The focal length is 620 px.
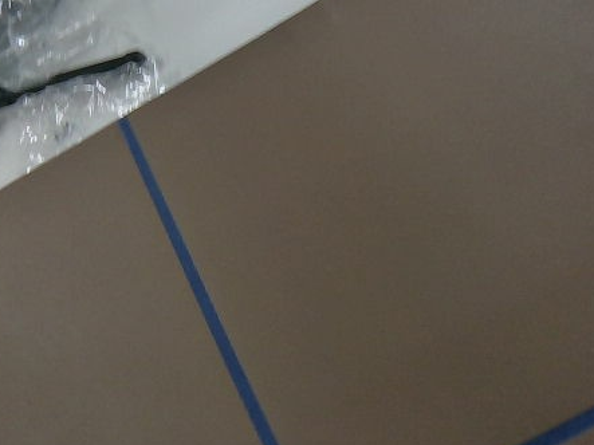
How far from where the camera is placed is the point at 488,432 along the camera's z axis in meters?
0.375

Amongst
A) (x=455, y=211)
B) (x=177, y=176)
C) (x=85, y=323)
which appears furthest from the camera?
(x=177, y=176)

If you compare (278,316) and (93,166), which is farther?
(93,166)

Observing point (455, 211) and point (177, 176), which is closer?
point (455, 211)

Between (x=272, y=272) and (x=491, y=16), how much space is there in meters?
0.266

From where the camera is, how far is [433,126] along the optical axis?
1.549 feet

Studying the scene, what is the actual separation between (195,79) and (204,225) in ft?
0.492

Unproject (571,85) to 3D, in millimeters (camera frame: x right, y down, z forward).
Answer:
(198, -99, 456)

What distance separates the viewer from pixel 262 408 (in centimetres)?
42.0

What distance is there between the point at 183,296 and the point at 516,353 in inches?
9.32

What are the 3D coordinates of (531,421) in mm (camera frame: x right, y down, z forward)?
(139, 118, 371)

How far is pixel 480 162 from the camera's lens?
0.450 meters

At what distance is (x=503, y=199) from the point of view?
435 mm

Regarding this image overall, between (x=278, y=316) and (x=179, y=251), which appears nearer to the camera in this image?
(x=278, y=316)

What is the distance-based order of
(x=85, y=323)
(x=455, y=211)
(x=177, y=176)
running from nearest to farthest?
1. (x=455, y=211)
2. (x=85, y=323)
3. (x=177, y=176)

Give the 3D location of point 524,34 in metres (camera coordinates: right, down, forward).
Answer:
(0.175, -0.144, 0.484)

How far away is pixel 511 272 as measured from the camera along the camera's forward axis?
16.24 inches

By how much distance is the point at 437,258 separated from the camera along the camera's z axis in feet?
1.410

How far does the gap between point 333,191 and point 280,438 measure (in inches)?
7.17

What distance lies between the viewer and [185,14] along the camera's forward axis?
0.685m

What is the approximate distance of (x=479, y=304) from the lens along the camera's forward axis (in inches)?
16.12

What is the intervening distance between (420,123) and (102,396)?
1.021ft

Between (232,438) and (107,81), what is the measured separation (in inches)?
16.70
